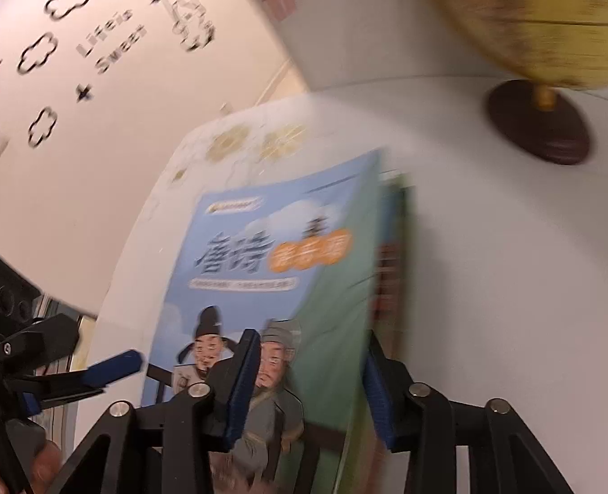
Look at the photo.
- I need to know: is the spot at pixel <435, 299> over 8 cm from the camera?
[A] No [B] Yes
- B
- I need to know: is the spot at pixel <125, 145> over 70 cm from the camera?
[A] Yes [B] No
- A
- I need to know: is the spot at pixel <198, 237> over 40 cm from the camera?
[A] Yes [B] No
- B
- I need to know: is the spot at pixel <247, 457> over 8 cm from the camera?
[A] No [B] Yes
- B
- I need to know: is the spot at pixel <485, 165> over 8 cm from the camera?
[A] Yes [B] No
- A
- I need to know: is the spot at pixel <229, 378> over 4 cm from the camera?
[A] Yes [B] No
- A
- Give the depth of the spot at pixel <452, 351> relative to the camera.
[A] 4.2 cm [B] 28.6 cm [C] 15.1 cm [D] 7.9 cm
- C
- Estimate the true distance between the spot at pixel <435, 299> and the spot at pixel <198, 237>.
[A] 9.2 cm [B] 18.3 cm
- B
